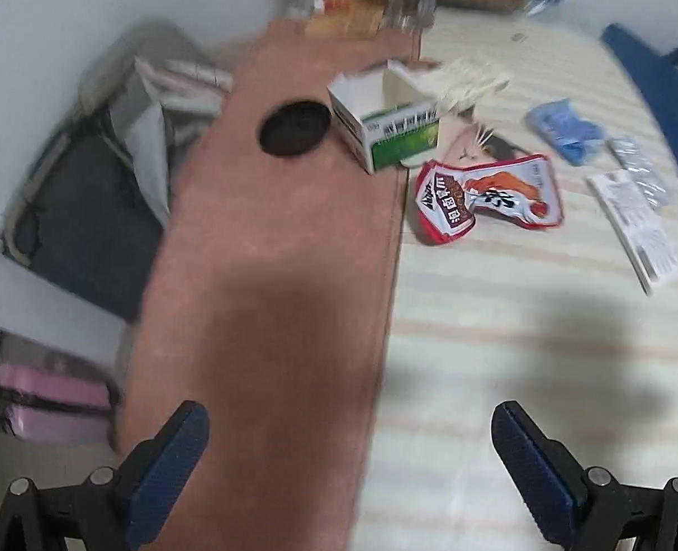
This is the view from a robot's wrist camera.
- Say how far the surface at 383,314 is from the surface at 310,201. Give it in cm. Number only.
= 14.0
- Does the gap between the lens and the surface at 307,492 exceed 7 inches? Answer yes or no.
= yes
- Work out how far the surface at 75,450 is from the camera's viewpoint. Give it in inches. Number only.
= 31.7
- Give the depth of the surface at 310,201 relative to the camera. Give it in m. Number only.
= 0.346
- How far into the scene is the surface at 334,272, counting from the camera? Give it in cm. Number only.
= 30.9
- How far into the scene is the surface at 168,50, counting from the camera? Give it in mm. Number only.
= 779
